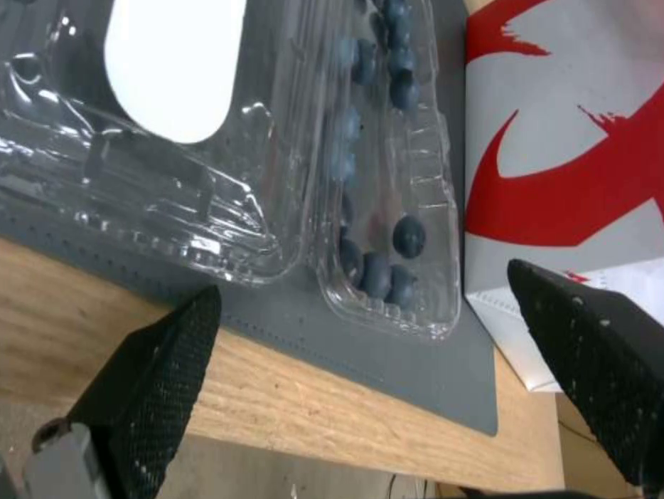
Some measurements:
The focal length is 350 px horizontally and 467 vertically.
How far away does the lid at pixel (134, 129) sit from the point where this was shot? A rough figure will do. 4 in
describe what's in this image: A gripper's two black textured fingers reach toward an open clear plastic clamshell holding some blueberries, next to a white box with red brush-stroke graphics.
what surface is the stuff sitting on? It's on a dark grey mat on a light wooden tabletop.
